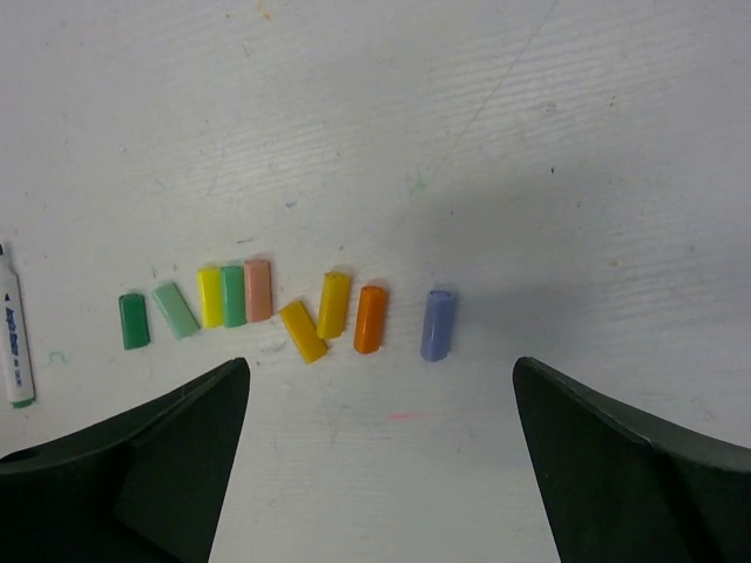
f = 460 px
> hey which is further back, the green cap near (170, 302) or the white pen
the white pen
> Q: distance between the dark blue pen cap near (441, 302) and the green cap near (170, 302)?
147 mm
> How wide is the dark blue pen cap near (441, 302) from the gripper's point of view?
13 mm
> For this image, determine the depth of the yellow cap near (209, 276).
235 mm
